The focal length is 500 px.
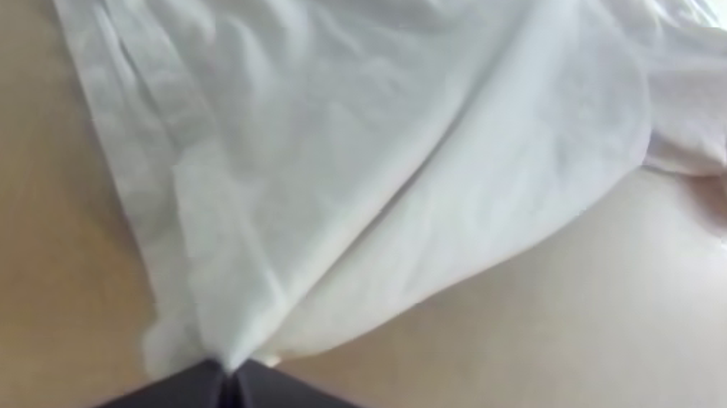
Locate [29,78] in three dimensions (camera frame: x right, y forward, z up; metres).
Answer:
(-0.158, 0.197, 0.066)

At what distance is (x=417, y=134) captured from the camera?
0.233 meters

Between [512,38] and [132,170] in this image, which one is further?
[512,38]

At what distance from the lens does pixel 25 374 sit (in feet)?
0.529

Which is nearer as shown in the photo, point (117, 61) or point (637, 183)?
point (117, 61)

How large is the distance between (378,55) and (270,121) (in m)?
0.070

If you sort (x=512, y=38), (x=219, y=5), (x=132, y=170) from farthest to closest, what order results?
(x=512, y=38), (x=219, y=5), (x=132, y=170)

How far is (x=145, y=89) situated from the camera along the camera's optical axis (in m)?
0.211

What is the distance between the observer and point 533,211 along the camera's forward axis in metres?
0.245

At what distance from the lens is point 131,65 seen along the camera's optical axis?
8.39 inches

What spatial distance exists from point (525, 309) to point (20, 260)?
0.775ft

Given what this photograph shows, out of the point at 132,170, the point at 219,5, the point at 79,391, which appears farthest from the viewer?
the point at 219,5

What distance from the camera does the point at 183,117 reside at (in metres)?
0.211

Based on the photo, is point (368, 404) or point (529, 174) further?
point (529, 174)

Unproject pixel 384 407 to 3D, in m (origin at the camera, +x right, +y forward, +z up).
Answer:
(0.012, 0.202, -0.086)

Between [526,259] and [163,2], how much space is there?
225mm

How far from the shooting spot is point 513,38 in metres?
0.276

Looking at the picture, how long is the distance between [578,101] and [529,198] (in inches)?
3.30

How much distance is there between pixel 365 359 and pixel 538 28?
222 millimetres

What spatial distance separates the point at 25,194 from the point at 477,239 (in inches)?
8.20

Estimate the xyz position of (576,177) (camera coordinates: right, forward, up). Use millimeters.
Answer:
(122, 261, 16)

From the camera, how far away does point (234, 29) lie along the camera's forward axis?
0.747 feet

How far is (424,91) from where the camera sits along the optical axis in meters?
0.244
